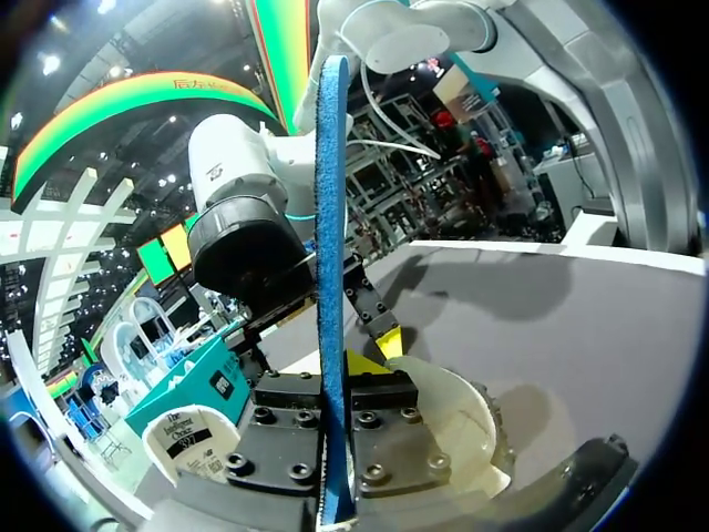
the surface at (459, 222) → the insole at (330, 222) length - 3.03 metres.
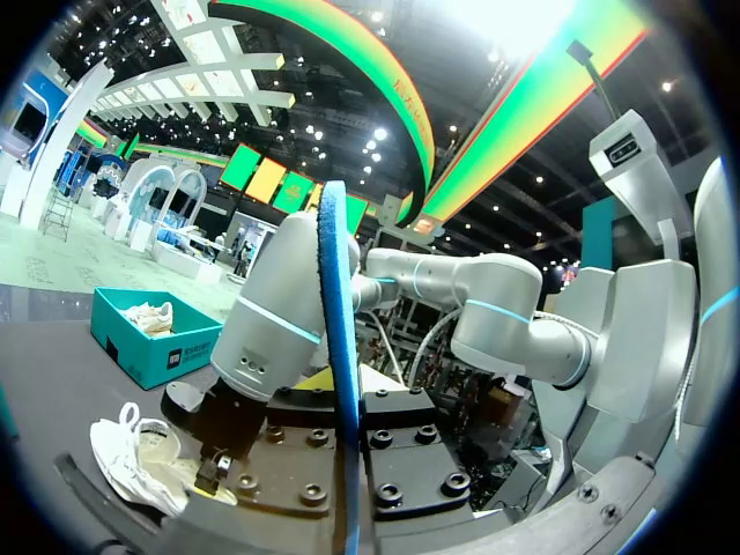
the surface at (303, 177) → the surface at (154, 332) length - 6.93 metres.
